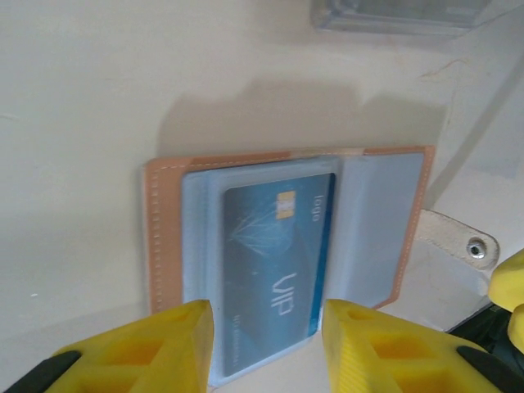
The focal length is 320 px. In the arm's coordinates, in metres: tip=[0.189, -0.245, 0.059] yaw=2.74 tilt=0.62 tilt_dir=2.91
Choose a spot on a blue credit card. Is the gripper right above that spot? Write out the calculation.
Blue credit card: at (277, 221)
Where the gripper would land: (219, 268)
Error right in the picture ≈ 0.024 m
Error up in the picture ≈ 0.012 m
Picture right, in the arm's axes = (cos(yaw), sin(yaw)) = (cos(2.74), sin(2.74)) = (-0.920, 0.391)
Picture up, in the arm's axes = (-sin(yaw), cos(yaw)) = (-0.391, -0.920)
Move = error right · picture right + error up · picture up = 0.024 · (-0.920, 0.391) + 0.012 · (-0.391, -0.920) = (-0.027, -0.002) m
New position = tip + move = (0.189, -0.245) + (-0.027, -0.002) = (0.162, -0.247) m
Distance to move = √((-0.027)² + (-0.002)²) = 0.027 m
Lined up (within 0.02 m)? 0.027 ≥ 0.02, so no
